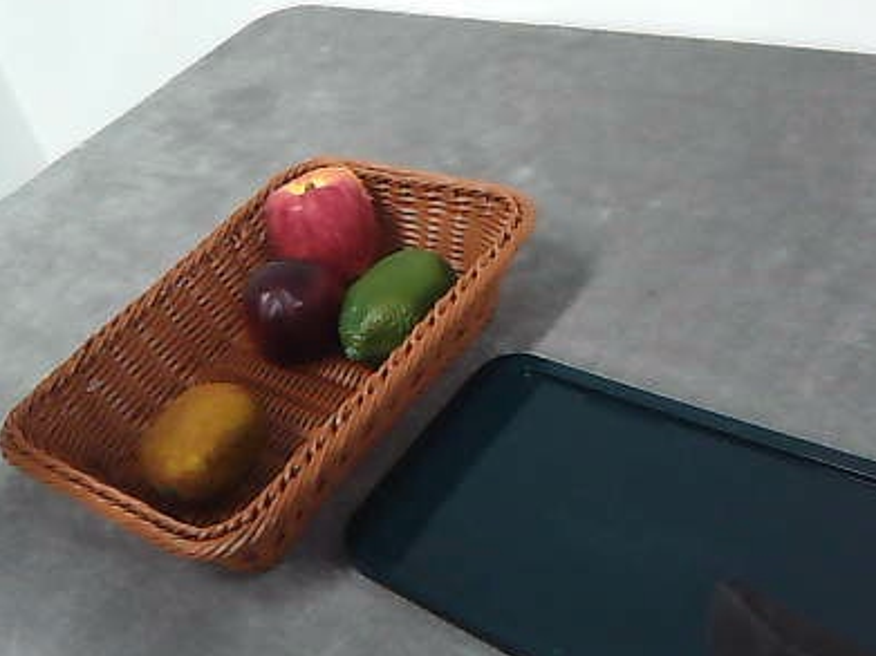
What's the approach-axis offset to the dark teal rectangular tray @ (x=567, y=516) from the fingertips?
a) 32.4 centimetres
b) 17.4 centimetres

a

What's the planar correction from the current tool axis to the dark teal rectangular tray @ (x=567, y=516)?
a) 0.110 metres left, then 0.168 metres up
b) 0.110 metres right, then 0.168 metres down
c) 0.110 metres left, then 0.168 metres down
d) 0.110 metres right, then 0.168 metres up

b

